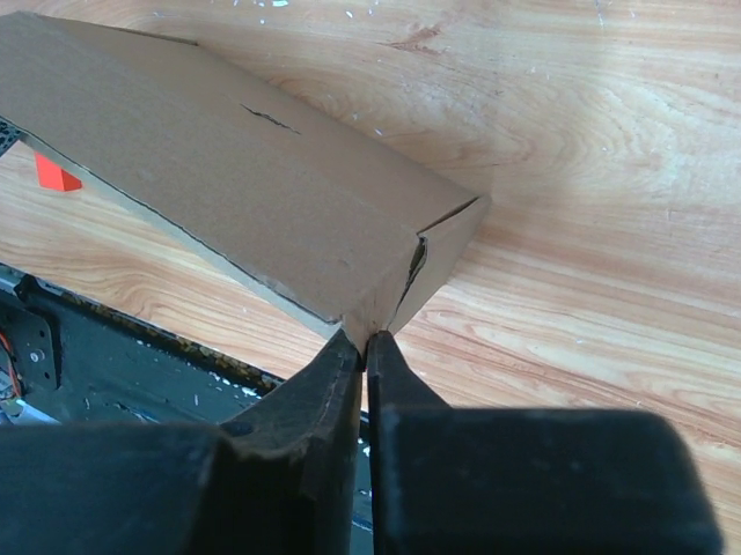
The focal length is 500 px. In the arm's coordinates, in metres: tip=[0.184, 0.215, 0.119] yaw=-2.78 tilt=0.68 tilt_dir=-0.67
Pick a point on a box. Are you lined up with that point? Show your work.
Box: pixel (334, 226)
Going straight down, the gripper lands at: (451, 257)
Gap right in the picture ~ -0.013 m
Gap up in the picture ~ 0.031 m
Picture right, in the arm's axes = (cos(yaw), sin(yaw)) = (cos(-2.78), sin(-2.78)) = (-0.935, -0.354)
Picture up, in the arm's axes = (-sin(yaw), cos(yaw)) = (0.354, -0.935)
Move = gap right * picture right + gap up * picture up = -0.013 * (-0.935, -0.354) + 0.031 * (0.354, -0.935) = (0.023, -0.024) m
Goal = tip + move = (0.184, 0.215) + (0.023, -0.024) = (0.207, 0.191) m
Length of the move = sqrt(0.023**2 + (-0.024)**2) = 0.033 m
Lined up (within 0.02 m)? 0.033 >= 0.02, so no
